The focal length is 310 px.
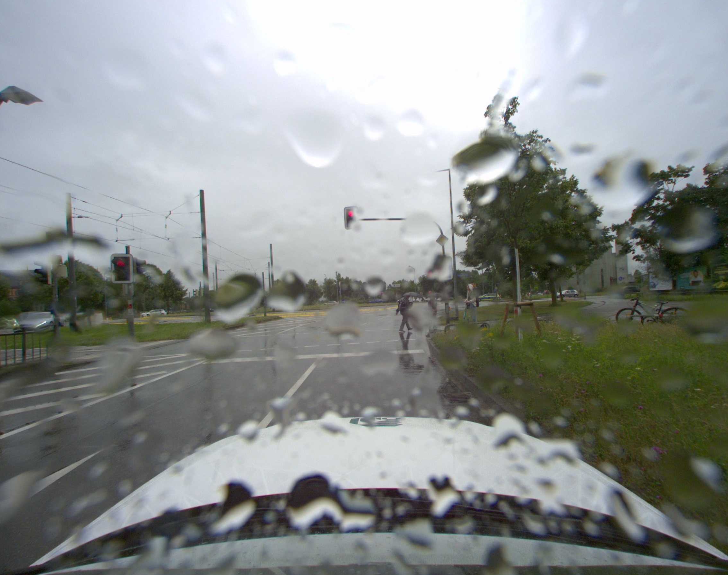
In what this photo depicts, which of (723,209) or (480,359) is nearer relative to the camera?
(480,359)

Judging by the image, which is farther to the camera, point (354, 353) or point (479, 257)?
point (479, 257)

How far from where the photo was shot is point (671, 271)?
39.7 meters

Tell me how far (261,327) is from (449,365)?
1283 cm

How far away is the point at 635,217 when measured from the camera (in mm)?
39653

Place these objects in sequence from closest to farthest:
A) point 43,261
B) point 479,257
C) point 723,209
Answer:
point 43,261
point 479,257
point 723,209

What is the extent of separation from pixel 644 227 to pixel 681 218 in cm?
362

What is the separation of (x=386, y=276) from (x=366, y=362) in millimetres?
44145

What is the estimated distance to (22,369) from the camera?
684cm

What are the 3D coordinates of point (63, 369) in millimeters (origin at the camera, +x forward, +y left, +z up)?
(7526, 7140, -1943)

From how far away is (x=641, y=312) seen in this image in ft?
31.4

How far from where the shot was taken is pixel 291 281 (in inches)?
1530

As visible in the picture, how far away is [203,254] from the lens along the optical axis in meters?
20.2

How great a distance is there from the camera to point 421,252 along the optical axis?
1404cm

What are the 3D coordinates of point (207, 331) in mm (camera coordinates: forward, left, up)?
(14465, 7177, -2030)

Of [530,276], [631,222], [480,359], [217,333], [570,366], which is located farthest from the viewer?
[631,222]

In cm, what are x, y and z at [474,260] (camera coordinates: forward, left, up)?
(2342, -833, 194)

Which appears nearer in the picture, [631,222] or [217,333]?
[217,333]

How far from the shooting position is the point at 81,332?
1914 cm

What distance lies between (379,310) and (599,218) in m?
22.4

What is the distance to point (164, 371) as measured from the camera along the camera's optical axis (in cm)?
711

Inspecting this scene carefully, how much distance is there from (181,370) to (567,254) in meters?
27.9

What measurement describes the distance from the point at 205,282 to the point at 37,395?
50.8 ft
